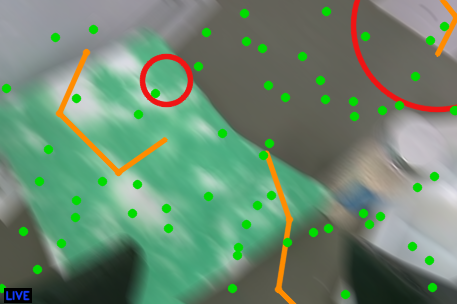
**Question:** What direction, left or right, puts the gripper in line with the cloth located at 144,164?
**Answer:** left

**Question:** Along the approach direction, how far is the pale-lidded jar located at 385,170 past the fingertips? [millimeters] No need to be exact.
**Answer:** 144 mm

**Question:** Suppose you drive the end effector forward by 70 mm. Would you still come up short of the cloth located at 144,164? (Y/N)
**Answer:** Y

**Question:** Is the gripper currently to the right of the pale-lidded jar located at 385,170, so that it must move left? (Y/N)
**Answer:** N

